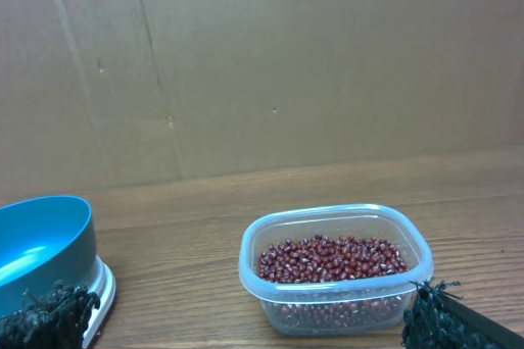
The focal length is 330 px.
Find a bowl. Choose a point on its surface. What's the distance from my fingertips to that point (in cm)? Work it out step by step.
Where the fingertips would meet: at (251, 303), depth ≈ 9.5 cm
Bowl: at (331, 307), depth ≈ 25.5 cm
Forward = object depth - fingertip depth = 25.5 - 9.5 = 16.0 cm
Right of the fingertips ≈ 6.1 cm
Down from the fingertips ≈ 6.2 cm
Straight-line distance = √(forward² + right² + down²) = √(16.0² + 6.1² + 6.2²) = 18.2 cm
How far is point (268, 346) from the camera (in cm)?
28.7
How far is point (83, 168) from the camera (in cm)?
64.3
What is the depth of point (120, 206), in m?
0.575
